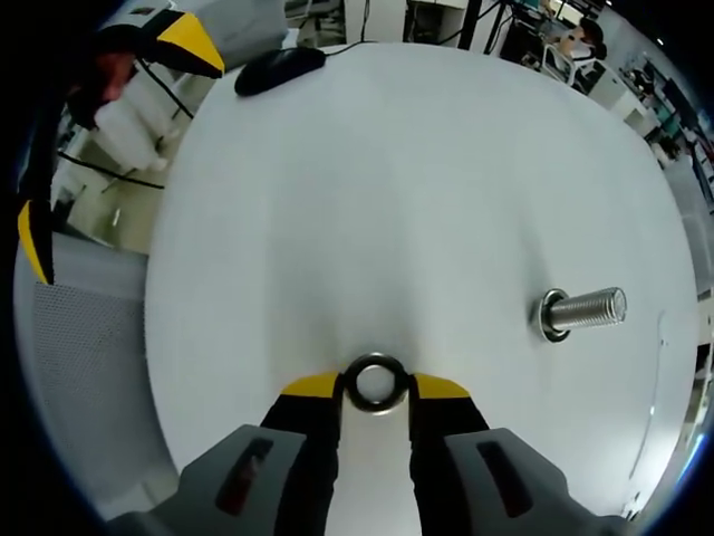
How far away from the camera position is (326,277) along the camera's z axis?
13.4 cm

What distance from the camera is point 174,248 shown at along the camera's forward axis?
14.2cm

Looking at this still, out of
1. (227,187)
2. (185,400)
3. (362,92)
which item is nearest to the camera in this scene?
(185,400)

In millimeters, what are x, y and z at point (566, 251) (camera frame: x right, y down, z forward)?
(157, -17, 136)

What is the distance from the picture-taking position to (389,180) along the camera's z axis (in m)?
0.15

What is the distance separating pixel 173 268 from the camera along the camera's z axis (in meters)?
0.14

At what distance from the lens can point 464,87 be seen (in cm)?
18.0

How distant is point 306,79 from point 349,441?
0.32 m

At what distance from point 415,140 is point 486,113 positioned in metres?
0.10

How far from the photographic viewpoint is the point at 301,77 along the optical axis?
0.19 m

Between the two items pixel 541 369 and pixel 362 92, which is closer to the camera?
pixel 541 369

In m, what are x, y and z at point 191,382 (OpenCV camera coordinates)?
(-0.121, 0.076, 0.118)

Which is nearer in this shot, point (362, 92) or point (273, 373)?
point (273, 373)

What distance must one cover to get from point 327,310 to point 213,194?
130 millimetres

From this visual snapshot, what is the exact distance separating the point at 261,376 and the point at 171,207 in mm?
166

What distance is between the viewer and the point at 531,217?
0.14 metres

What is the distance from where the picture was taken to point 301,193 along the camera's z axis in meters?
0.15
